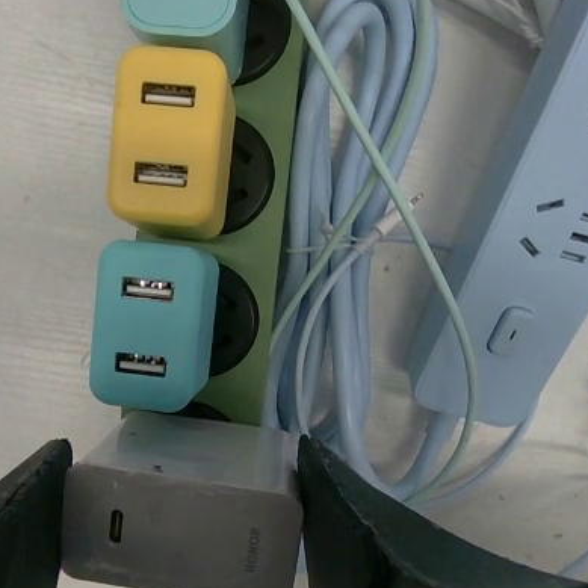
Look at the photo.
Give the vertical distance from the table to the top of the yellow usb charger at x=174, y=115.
8.7 cm
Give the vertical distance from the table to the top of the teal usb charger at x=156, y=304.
9.4 cm
